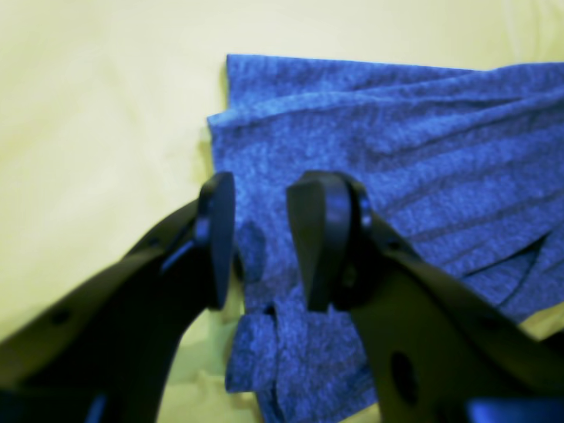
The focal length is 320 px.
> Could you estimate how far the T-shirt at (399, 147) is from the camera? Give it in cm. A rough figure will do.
20cm.
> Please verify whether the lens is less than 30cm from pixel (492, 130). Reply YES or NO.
YES.
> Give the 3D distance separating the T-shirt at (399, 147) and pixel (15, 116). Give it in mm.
206mm.
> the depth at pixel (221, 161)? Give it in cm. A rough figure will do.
17cm.
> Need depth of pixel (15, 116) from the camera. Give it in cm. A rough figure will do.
15cm.
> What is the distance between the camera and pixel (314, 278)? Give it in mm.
95mm.
